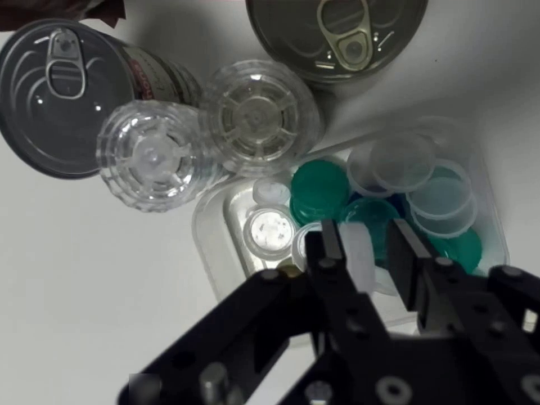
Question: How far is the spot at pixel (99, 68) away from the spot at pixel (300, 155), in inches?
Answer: 4.0 inches.

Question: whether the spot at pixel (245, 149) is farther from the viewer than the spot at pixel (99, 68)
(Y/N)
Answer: N.

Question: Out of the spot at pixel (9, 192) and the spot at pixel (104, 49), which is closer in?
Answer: The spot at pixel (104, 49).

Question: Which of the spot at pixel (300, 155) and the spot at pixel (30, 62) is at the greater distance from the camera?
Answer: The spot at pixel (30, 62).

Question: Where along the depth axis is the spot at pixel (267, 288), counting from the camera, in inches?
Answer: 4.6 inches.

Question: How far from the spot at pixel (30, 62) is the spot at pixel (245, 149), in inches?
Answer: 4.5 inches.

